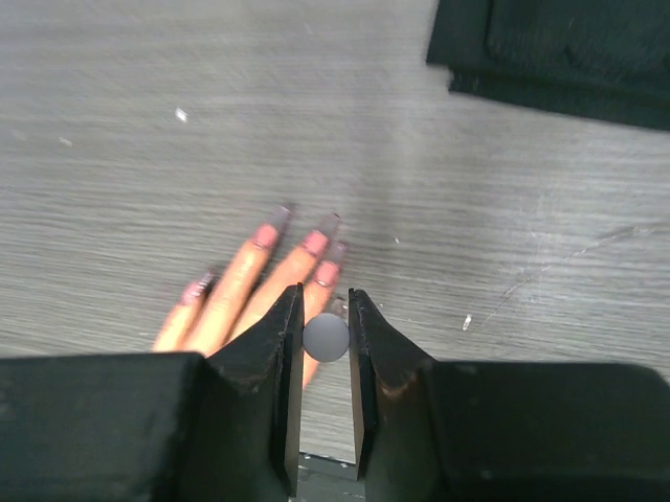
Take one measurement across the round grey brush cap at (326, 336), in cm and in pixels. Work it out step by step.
Actual size ≈ 1.4 cm
Edge pixels: (326, 313), (326, 362)
Apparent size = 362 - 313 = 49 px
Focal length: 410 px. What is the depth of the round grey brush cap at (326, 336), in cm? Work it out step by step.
Distance = focal length * actual size / apparent size = 410 * 1.4 / 49 = 11.7 cm
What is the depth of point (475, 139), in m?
0.188
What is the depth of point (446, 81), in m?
0.186
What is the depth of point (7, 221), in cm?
26.4
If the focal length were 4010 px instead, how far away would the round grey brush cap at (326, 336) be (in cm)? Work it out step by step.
Distance = focal length * actual size / apparent size = 4010 * 1.4 / 49 = 114.6 cm
